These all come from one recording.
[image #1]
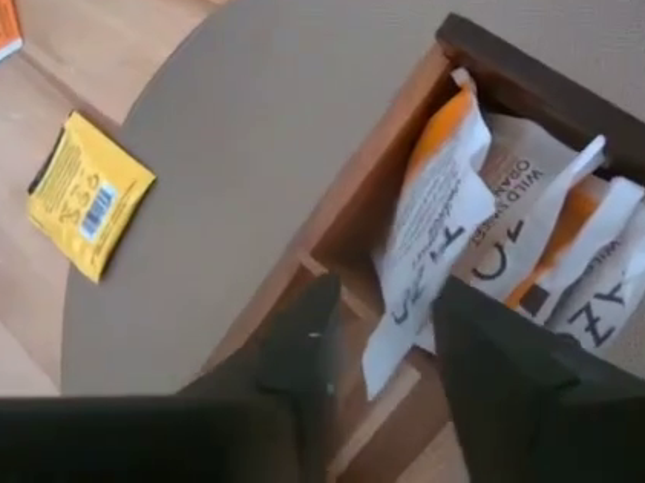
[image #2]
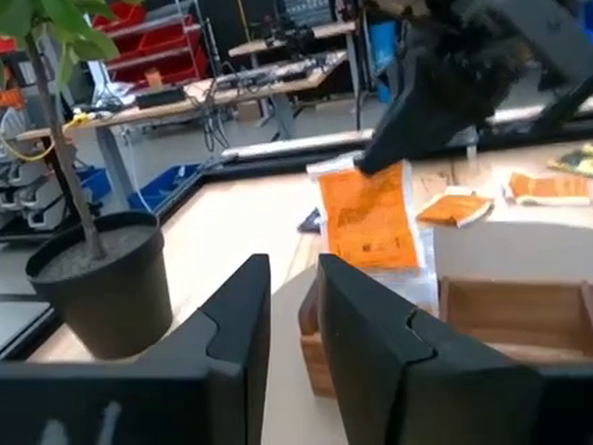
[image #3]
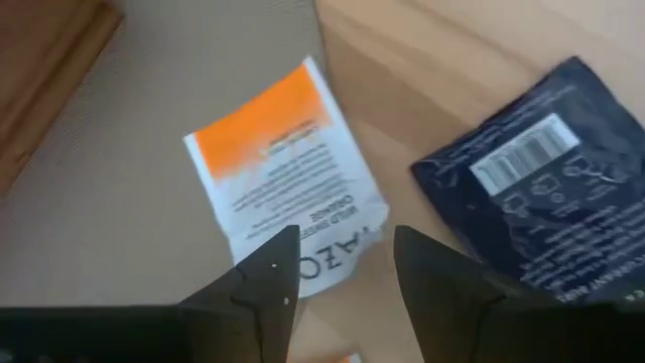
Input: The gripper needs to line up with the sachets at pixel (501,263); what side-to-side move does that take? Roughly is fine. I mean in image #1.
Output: Right: 25 mm
